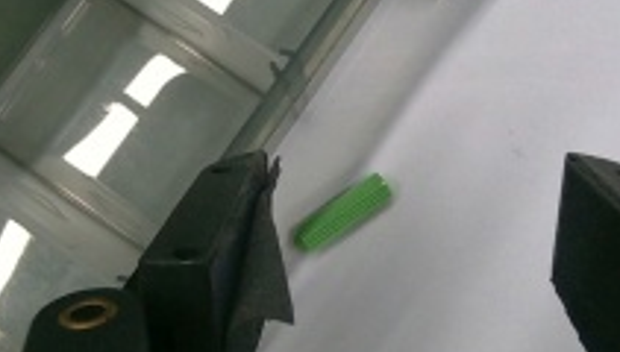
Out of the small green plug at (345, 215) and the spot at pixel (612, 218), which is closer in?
The spot at pixel (612, 218)
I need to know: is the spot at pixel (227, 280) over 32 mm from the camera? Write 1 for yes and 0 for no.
1
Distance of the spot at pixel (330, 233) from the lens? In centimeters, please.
Roughly 14.9 cm
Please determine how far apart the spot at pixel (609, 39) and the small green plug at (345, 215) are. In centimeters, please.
Roughly 8.0 cm
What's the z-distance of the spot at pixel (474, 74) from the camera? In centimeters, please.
Roughly 15.6 cm
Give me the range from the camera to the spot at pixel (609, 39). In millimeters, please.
Roughly 155 mm
